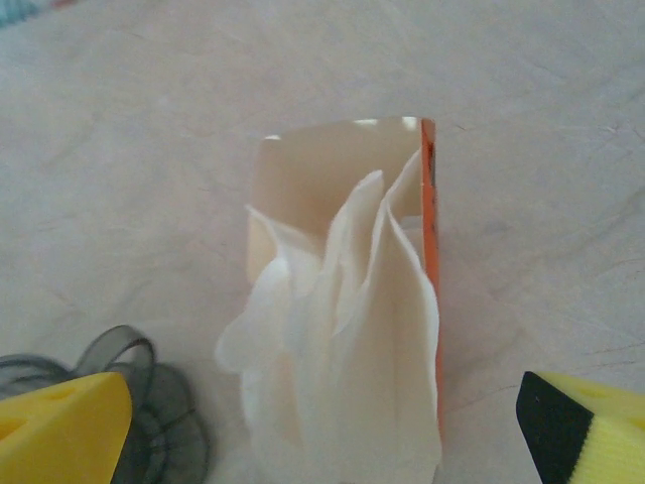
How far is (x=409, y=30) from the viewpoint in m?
0.246

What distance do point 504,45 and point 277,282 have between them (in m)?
0.209

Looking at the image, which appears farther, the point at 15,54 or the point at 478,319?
the point at 15,54

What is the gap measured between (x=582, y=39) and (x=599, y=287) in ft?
0.452

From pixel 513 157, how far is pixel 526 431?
0.527 ft

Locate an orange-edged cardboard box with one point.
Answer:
[432,261]

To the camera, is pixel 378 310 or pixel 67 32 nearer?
pixel 378 310

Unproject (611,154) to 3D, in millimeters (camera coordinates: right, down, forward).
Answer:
(149, -45, 199)

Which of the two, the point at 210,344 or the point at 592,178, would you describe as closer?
the point at 592,178

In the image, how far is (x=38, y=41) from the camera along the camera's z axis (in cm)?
33.4

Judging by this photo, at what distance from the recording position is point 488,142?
0.216 metres

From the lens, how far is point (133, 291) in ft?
0.826

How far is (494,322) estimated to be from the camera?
0.194m

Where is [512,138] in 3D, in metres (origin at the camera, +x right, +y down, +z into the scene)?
(0.106, -0.057, 0.214)

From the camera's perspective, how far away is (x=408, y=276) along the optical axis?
10.7cm

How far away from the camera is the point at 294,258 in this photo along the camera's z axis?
0.367 ft

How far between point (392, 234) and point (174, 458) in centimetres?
18.3

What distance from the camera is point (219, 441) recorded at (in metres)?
0.215
